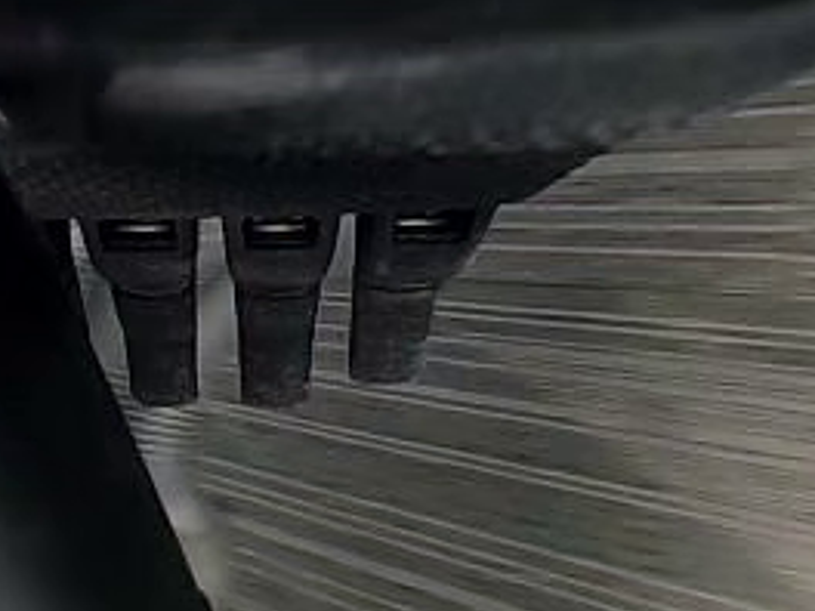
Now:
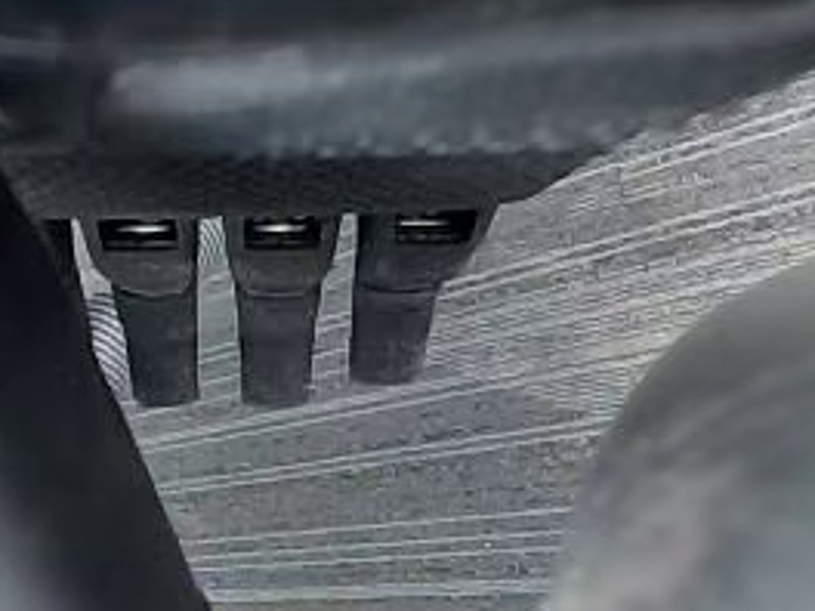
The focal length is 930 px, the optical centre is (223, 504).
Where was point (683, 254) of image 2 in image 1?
out of view
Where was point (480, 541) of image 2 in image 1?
[525, 561]
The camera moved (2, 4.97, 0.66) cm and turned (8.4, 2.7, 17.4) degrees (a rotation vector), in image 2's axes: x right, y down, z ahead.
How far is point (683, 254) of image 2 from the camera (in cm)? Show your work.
In image 1: out of view, so can't triangulate
Estimated depth ≈ 54.1 cm
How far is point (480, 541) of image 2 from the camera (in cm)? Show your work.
In image 1: (525, 561)
Lens distortion: small
Corrected for the turn = (525, 561) rotated by (-8.4, -2.7, -17.4) degrees = (505, 609)
Parallax in y = 609 − 541 = 68 px
Pixels from centre = 609 − 504 = 105 px
Depth = (focal length × move down − pixels from centre × move ahead) ÷ parallax = (930 × 4.97 − 105 × 0.66) ÷ 68 = (4622.1 − 69.3) ÷ 68 = 4552.8 ÷ 68 = 67.0 cm
